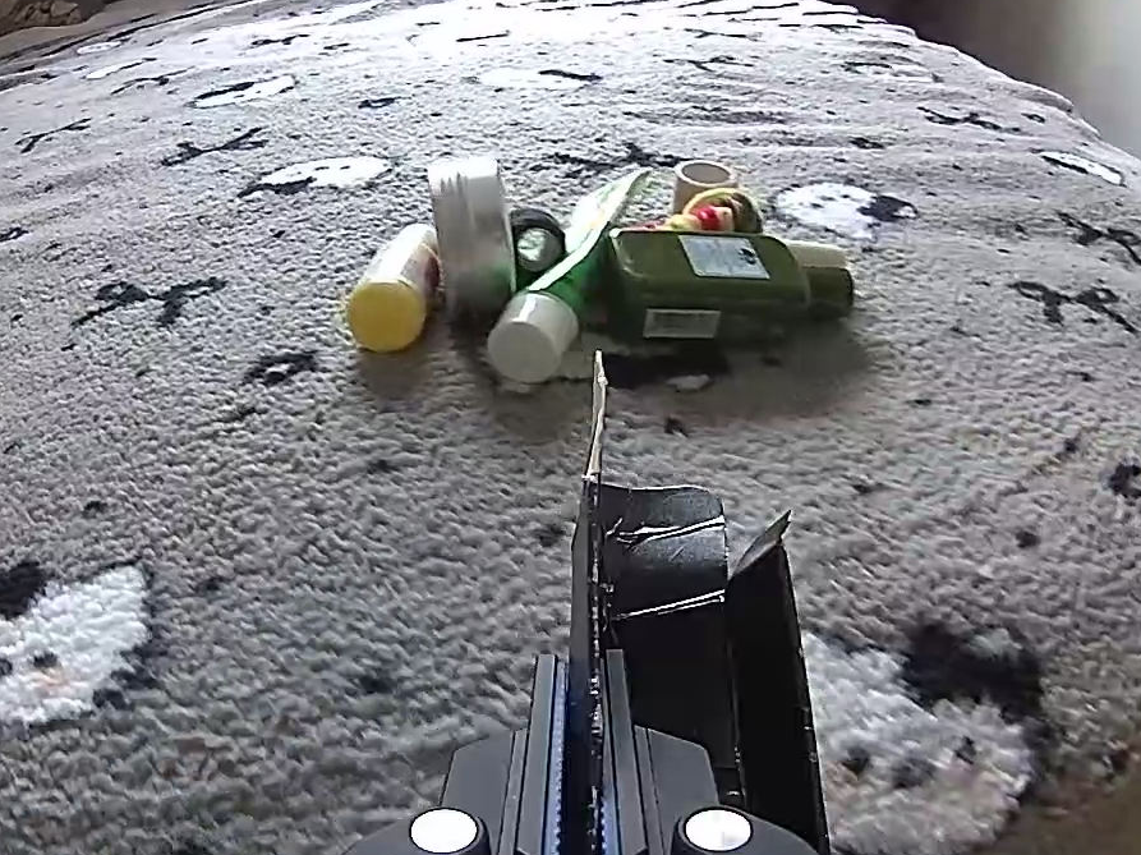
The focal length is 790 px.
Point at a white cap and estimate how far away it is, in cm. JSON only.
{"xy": [534, 334], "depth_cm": 27.3}
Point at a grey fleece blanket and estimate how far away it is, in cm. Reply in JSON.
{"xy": [9, 559], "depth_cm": 21.1}
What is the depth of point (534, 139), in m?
0.481
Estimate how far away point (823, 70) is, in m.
0.668
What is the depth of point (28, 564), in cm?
21.0
